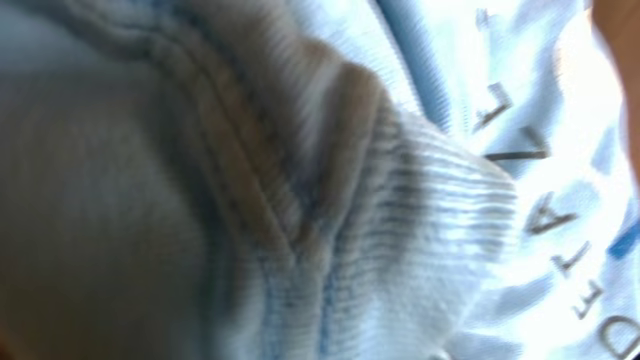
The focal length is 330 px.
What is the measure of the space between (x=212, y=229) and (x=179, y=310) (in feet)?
0.059

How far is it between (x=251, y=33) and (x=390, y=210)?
0.054 m

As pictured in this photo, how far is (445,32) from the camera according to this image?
13.7 cm

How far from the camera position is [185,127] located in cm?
7.4

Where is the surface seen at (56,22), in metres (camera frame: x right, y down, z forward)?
(-0.060, -0.036, 0.073)

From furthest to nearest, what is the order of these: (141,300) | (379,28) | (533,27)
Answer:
(533,27) > (379,28) > (141,300)

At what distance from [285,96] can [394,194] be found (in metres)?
0.034

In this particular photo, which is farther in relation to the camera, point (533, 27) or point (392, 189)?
point (533, 27)

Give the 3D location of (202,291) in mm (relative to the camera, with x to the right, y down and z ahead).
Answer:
(-26, 24, 70)

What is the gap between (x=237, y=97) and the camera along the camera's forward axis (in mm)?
76

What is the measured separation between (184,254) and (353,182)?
0.041 metres

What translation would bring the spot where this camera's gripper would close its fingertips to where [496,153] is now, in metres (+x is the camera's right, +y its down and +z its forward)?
(0.091, -0.048, 0.071)

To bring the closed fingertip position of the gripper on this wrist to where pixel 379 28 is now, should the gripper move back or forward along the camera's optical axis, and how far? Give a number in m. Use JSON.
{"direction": "forward", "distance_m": 0.023}

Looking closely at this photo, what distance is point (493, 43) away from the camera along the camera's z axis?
160 mm

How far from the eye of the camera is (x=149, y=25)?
78mm

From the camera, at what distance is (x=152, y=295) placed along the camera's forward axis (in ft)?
0.223

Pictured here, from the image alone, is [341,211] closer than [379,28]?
Yes

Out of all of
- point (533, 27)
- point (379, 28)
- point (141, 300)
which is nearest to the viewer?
point (141, 300)

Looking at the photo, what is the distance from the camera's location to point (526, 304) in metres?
0.164

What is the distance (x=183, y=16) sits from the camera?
0.079 meters

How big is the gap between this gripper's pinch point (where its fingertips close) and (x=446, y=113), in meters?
0.096

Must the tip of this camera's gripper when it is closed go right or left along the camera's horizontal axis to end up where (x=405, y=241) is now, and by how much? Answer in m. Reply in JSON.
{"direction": "right", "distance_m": 0.021}

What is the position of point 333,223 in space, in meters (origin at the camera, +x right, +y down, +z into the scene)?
(0.003, 0.010, 0.073)

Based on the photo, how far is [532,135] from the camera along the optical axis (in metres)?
0.173

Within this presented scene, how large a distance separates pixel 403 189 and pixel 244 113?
0.135 ft

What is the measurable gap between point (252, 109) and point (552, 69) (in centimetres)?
18.2

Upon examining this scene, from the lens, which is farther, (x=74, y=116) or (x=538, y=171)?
(x=538, y=171)
